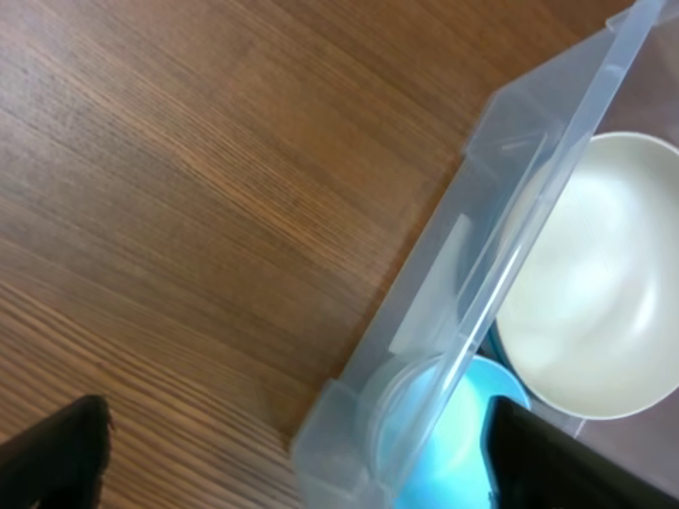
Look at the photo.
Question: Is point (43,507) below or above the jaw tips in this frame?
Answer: below

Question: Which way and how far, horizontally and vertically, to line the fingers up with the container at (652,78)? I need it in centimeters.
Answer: right by 23 centimetres; up by 5 centimetres

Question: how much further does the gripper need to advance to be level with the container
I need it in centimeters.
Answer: around 24 centimetres

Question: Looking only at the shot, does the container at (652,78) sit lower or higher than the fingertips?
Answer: higher

